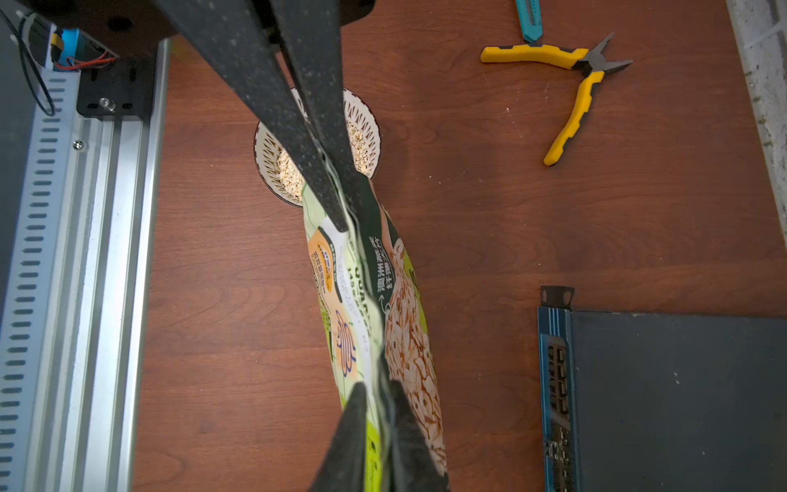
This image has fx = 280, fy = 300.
Query: how far left or right do the fingers have to go to be in line with the bowl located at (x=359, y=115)
Give it in centimeters. No need to be exact. Answer in a sentence.
Result: Compared with the fingertips, the bowl sits off to the side by 2 centimetres to the left.
Query: Estimate how far from the lens the bowl is. Give it in centimeters. No need to be exact. Answer in a sentence.
Result: Judging by eye, the bowl is 27 centimetres from the camera.
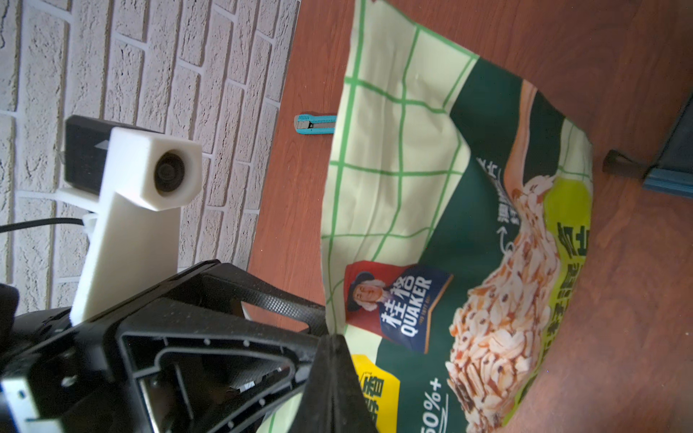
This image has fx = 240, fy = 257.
Query: how far left or right do the fingers have to go to be in line with the teal cutter
Give it in centimeters. No need to be exact. Answer in a sentence.
Result: Compared with the fingertips, the teal cutter sits off to the side by 5 centimetres to the left.
Query: Estimate how far from the lens the teal cutter is. Give it in centimeters. No need to be exact. Answer in a sentence.
Result: Judging by eye, the teal cutter is 44 centimetres from the camera.
